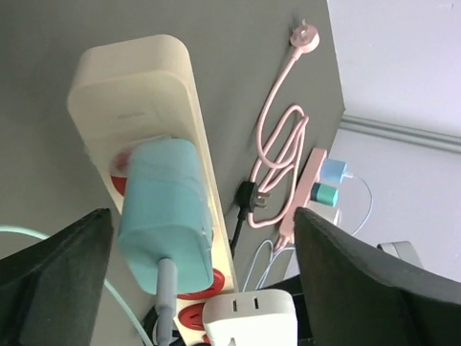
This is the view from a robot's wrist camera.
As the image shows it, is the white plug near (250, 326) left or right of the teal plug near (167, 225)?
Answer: Right
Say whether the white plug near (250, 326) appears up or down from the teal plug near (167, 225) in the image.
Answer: Down
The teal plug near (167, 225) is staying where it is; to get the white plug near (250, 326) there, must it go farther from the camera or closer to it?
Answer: Closer
